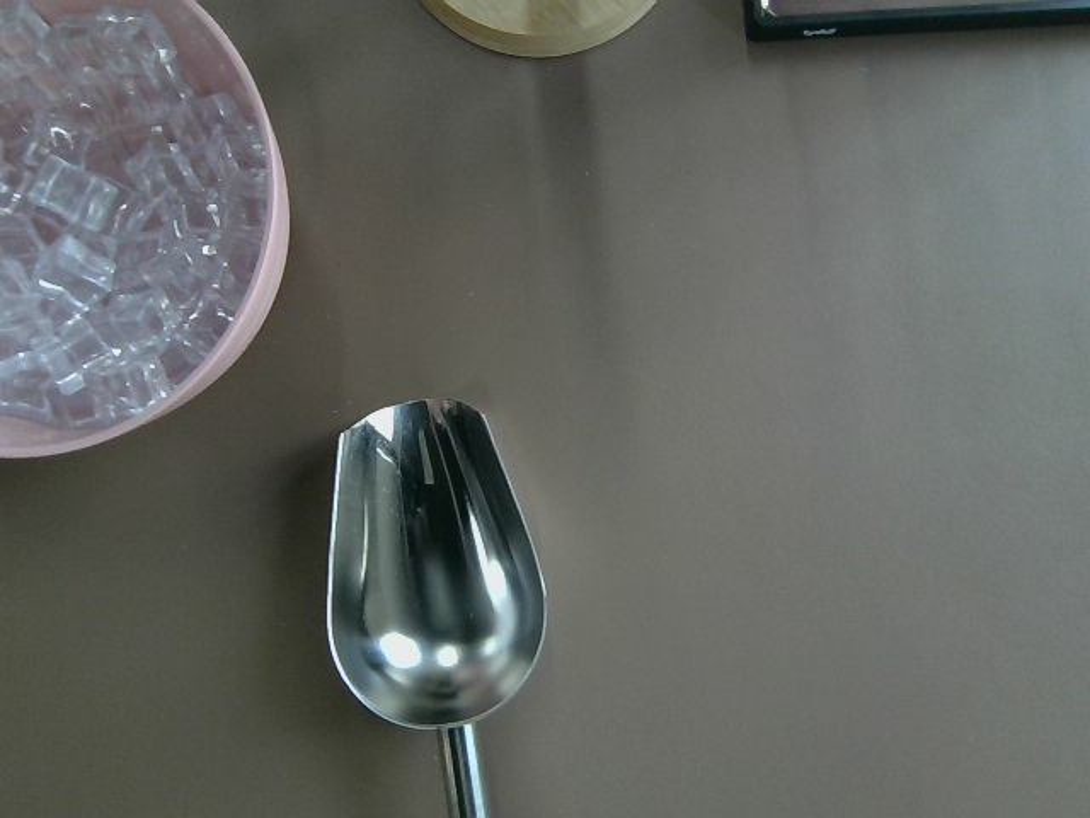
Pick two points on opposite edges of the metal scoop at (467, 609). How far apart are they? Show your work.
Actual size ≈ 9.7 cm
Opposite edges: (327, 609), (544, 609)
Size in pixels = 544 - 327 = 217 px
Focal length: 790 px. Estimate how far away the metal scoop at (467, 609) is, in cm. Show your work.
Depth = focal length * actual size / size in pixels = 790 * 9.7 / 217 = 35.3 cm
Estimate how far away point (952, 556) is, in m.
0.389
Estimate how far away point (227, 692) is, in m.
0.387
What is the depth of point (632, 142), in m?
0.395
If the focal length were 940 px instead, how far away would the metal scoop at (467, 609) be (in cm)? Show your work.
Depth = focal length * actual size / size in pixels = 940 * 9.7 / 217 = 42.0 cm
